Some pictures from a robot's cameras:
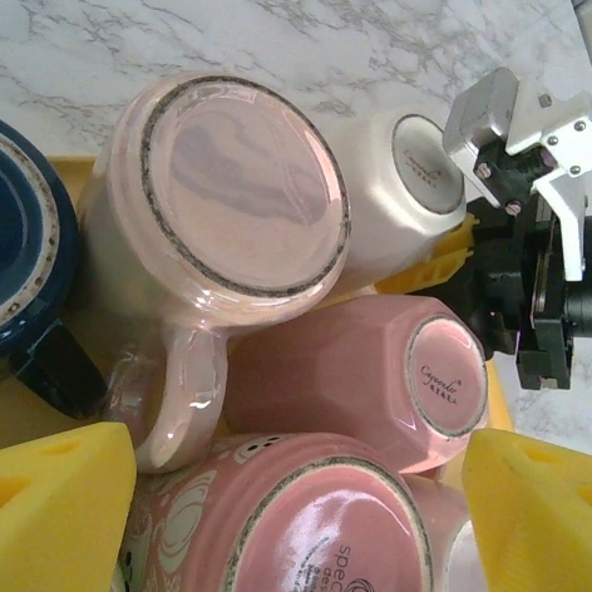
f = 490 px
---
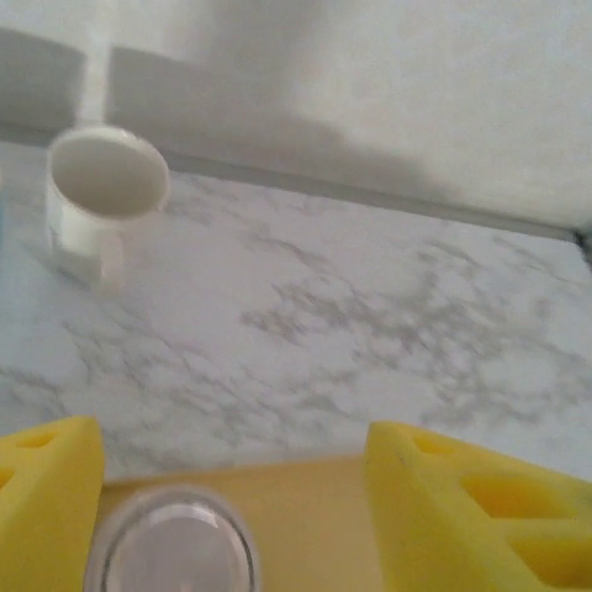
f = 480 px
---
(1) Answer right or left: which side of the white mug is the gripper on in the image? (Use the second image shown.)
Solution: right
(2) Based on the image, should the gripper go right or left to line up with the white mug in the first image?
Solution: right
